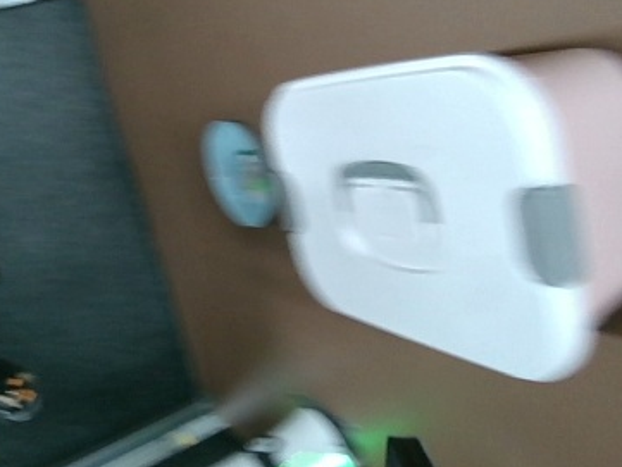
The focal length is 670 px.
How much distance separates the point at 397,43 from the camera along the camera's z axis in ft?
2.33

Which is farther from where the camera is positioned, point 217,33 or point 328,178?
point 217,33

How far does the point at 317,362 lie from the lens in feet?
3.73

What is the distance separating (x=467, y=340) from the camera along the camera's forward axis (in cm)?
53.7

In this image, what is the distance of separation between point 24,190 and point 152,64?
0.53 meters

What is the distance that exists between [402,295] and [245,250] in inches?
26.45

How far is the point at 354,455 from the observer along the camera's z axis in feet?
3.74

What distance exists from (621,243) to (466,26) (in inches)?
9.88

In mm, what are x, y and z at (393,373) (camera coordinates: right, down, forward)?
(112, 193, 947)

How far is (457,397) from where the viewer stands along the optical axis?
844 millimetres

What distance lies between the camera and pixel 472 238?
49.2 centimetres

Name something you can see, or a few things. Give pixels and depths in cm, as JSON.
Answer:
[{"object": "box", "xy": [459, 205], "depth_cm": 49.2}]

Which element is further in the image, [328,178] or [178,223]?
[178,223]

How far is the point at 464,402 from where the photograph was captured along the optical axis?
0.83 m

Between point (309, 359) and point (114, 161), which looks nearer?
point (309, 359)

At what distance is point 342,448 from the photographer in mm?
1139

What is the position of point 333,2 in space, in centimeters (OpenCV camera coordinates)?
(2.5, -26.9, 77.2)

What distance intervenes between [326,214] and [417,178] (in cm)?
14.3
